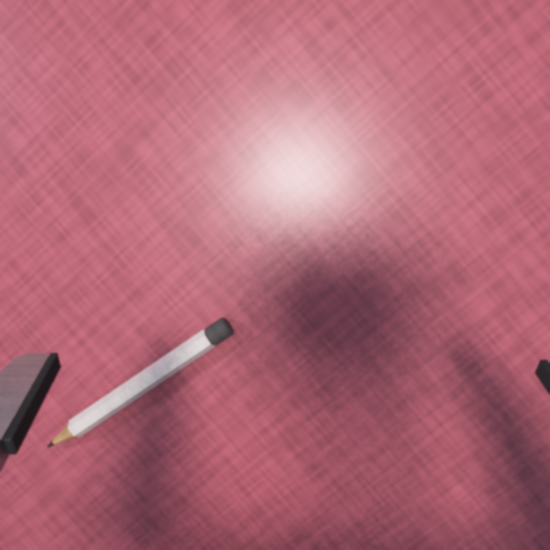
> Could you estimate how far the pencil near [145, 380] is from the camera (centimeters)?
24.5
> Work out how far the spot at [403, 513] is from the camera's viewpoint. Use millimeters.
254
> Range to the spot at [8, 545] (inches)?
10.7
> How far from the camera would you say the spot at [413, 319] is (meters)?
0.243
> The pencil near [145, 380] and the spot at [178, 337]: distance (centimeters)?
2.6
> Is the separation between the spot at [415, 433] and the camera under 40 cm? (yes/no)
Yes
